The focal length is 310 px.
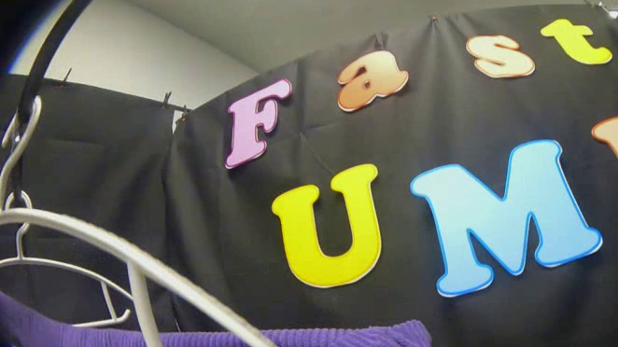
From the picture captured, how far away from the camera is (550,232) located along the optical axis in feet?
1.378

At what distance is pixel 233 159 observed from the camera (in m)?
1.030

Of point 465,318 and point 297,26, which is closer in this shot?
point 465,318

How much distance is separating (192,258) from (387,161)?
715 millimetres

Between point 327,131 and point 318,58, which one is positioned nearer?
point 327,131

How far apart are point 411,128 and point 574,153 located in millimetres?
409

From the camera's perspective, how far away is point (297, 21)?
2156mm

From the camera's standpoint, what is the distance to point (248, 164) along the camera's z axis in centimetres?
99.6

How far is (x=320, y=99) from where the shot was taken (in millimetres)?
956

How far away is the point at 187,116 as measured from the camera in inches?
51.99

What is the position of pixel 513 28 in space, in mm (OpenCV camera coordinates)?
(585, -576, 701)

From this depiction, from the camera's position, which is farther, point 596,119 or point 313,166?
point 313,166

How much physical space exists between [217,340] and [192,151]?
3.712ft

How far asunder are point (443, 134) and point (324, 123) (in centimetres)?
36.9

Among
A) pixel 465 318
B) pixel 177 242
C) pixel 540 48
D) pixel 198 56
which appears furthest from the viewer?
pixel 198 56

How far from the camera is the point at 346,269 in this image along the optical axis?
660 mm

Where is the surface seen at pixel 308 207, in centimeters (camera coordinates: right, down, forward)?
(-0.2, 10.1, 79.9)

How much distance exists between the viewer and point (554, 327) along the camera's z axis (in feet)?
1.105

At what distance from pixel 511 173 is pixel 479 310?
0.331 m

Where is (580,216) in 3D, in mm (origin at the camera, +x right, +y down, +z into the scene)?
(512, 81, 395)

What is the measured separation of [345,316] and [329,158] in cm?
47.0

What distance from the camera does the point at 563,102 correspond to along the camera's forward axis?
520 mm

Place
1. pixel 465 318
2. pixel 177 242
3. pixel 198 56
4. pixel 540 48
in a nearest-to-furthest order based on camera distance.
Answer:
pixel 465 318, pixel 540 48, pixel 177 242, pixel 198 56
